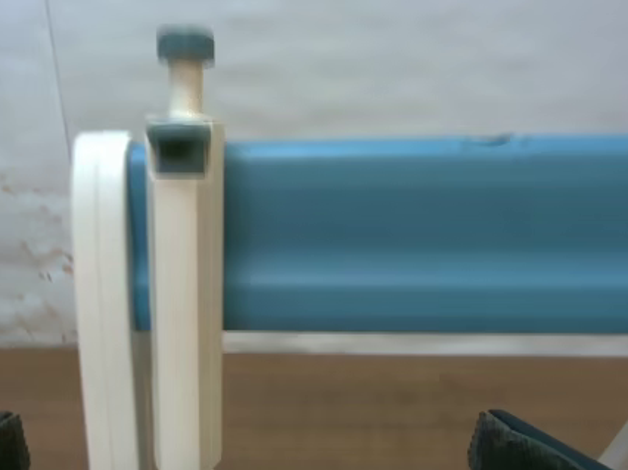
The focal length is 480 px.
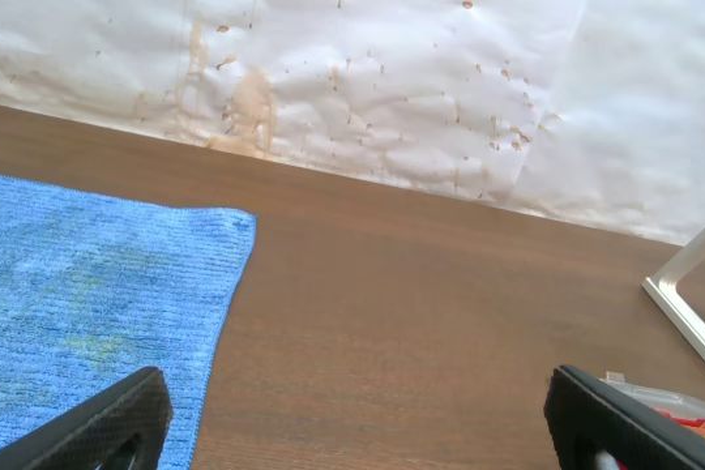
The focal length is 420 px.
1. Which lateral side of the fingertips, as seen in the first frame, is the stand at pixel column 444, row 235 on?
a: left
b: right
b
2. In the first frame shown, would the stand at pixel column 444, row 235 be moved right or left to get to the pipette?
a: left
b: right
a
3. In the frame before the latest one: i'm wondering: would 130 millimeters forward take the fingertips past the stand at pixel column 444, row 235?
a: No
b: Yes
b
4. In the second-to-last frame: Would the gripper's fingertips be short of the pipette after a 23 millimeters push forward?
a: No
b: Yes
b
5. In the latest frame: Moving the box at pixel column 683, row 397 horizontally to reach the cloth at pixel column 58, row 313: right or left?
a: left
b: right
a
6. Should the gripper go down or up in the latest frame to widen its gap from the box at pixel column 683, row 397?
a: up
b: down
a
